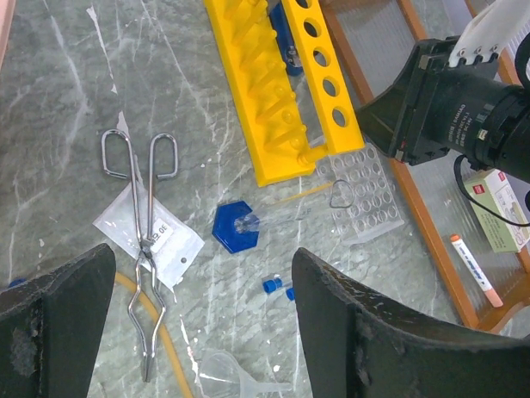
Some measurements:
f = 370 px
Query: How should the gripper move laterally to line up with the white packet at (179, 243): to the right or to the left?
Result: left
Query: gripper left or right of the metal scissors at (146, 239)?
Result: right
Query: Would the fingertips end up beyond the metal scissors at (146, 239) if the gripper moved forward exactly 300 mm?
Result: yes
